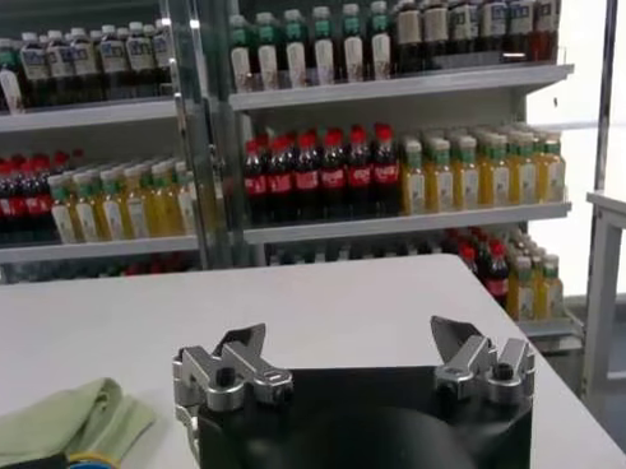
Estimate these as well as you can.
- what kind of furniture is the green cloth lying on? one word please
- table
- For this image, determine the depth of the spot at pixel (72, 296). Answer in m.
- Around 0.609 metres
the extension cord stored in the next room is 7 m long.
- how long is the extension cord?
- the extension cord is 7 m long.
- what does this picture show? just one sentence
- it shows a gripper above a mostly empty white table with a green cloth on it, in front of shelves full of bottled drinks.
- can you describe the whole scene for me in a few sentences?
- a robot gripper with two metal jaws is over a white table, with a crumpled green cloth at the lower left. behind the table are shelves lined with rows of bottled drinks, including dark ones with red caps and yellow ones with pale or green caps. bright light comes in on the right side.
